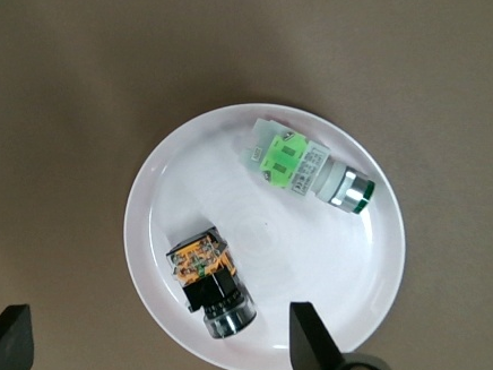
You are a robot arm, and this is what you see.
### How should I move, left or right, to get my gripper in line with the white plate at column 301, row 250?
Confirmed: right.

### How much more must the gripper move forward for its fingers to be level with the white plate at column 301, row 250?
Approx. 132 mm.

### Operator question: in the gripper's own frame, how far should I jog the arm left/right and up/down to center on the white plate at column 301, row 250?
You'd move 89 mm to the right and 24 mm down.

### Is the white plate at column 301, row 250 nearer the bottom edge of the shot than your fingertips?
No.

